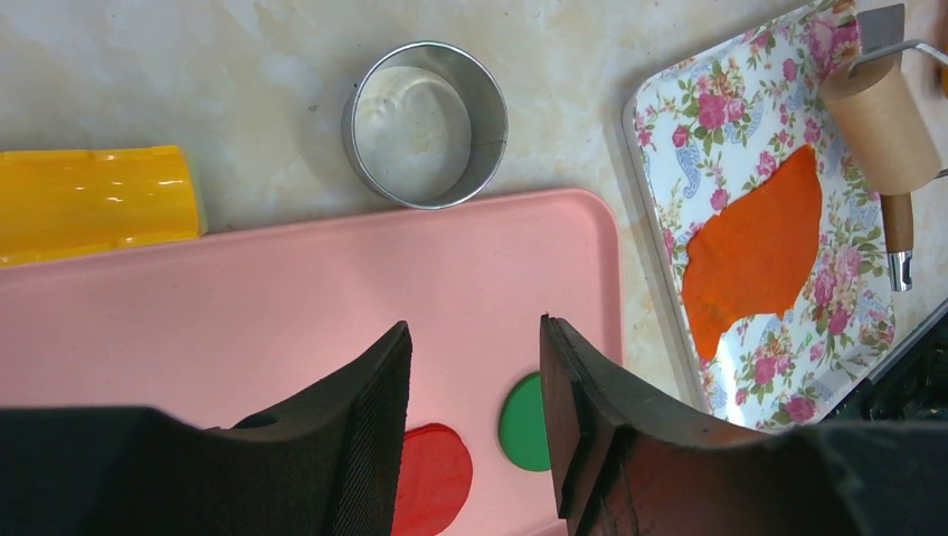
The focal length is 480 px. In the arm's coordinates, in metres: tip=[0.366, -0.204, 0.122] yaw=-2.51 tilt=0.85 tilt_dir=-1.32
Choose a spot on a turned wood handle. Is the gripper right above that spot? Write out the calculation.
Turned wood handle: pixel (900, 211)
Where the gripper would land: (401, 287)
Offset right in the picture ≈ 0.394 m
Offset up in the picture ≈ 0.042 m
Picture right, in the arm's axes = (cos(yaw), sin(yaw)) = (cos(-2.51), sin(-2.51)) = (-0.807, -0.590)
Picture up, in the arm's axes = (-sin(yaw), cos(yaw)) = (0.590, -0.807)
Move = offset right × picture right + offset up × picture up = 0.394 × (-0.807, -0.590) + 0.042 × (0.590, -0.807) = (-0.293, -0.266) m
Goal = tip + move = (0.366, -0.204) + (-0.293, -0.266) = (0.073, -0.470) m
Distance to move = √((-0.293)² + (-0.266)²) = 0.396 m
Lined up (within 0.02 m)? 0.396 ≥ 0.02, so no
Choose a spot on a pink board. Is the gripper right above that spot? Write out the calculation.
Pink board: pixel (196, 328)
Where the gripper would land: (401, 287)
Offset right in the picture ≈ -0.092 m
Offset up in the picture ≈ -0.013 m
Picture right, in the arm's axes = (cos(yaw), sin(yaw)) = (cos(-2.51), sin(-2.51)) = (-0.807, -0.590)
Picture up, in the arm's axes = (-sin(yaw), cos(yaw)) = (0.590, -0.807)
Move = offset right × picture right + offset up × picture up = -0.092 × (-0.807, -0.590) + (-0.013) × (0.590, -0.807) = (0.067, 0.065) m
Goal = tip + move = (0.366, -0.204) + (0.067, 0.065) = (0.433, -0.139) m
Distance to move = √(0.067² + 0.065²) = 0.093 m
Lined up (within 0.02 m)? 0.093 ≥ 0.02, so no
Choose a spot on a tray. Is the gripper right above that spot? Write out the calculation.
Tray: pixel (726, 112)
Where the gripper would land: (401, 287)
Offset right in the picture ≈ 0.215 m
Offset up in the picture ≈ 0.104 m
Picture right, in the arm's axes = (cos(yaw), sin(yaw)) = (cos(-2.51), sin(-2.51)) = (-0.807, -0.590)
Picture up, in the arm's axes = (-sin(yaw), cos(yaw)) = (0.590, -0.807)
Move = offset right × picture right + offset up × picture up = 0.215 × (-0.807, -0.590) + 0.104 × (0.590, -0.807) = (-0.112, -0.211) m
Goal = tip + move = (0.366, -0.204) + (-0.112, -0.211) = (0.254, -0.415) m
Distance to move = √((-0.112)² + (-0.211)²) = 0.239 m
Lined up (within 0.02 m)? 0.239 ≥ 0.02, so no
